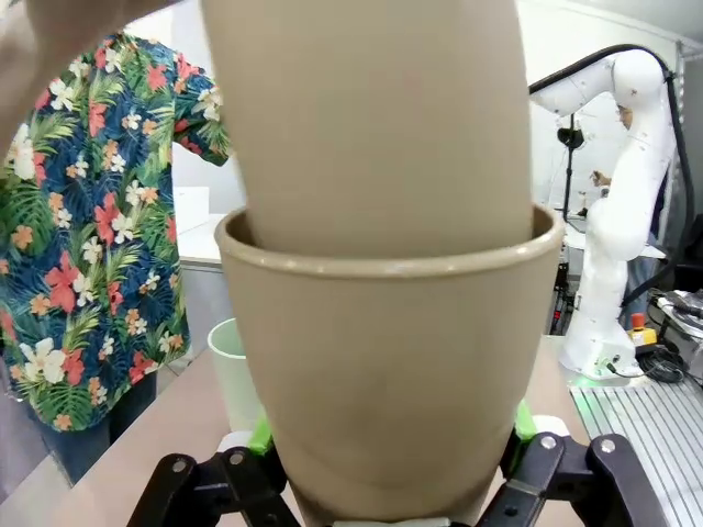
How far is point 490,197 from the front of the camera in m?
0.06

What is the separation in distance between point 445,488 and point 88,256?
0.56 metres

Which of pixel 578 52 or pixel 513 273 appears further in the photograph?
pixel 578 52

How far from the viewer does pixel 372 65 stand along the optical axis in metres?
0.05

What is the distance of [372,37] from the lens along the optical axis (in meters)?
0.05

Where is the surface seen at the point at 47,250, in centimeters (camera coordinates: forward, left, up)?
(41.0, 40.1, 2.6)

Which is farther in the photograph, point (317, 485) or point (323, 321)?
point (317, 485)

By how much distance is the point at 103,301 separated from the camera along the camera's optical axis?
0.52m

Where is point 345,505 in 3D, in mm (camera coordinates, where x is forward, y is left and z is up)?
(88, 2, -59)

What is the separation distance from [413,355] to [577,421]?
1.777 ft

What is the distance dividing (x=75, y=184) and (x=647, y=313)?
1.48 meters

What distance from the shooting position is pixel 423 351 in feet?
0.21

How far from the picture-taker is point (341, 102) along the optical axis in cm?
5.6

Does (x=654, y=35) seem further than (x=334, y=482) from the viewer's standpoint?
Yes

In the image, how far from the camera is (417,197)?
61 millimetres

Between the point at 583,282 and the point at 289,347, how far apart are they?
3.010ft

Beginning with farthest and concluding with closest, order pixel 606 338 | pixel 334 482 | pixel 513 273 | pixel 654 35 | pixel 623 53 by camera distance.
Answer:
pixel 654 35 → pixel 606 338 → pixel 623 53 → pixel 334 482 → pixel 513 273

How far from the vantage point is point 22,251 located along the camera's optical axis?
0.38m

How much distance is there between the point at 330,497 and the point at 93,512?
396 mm

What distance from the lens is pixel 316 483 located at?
3.48 inches

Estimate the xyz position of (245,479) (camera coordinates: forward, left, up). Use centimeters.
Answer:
(8.7, 2.7, -5.2)

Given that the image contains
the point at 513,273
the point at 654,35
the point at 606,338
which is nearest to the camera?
the point at 513,273
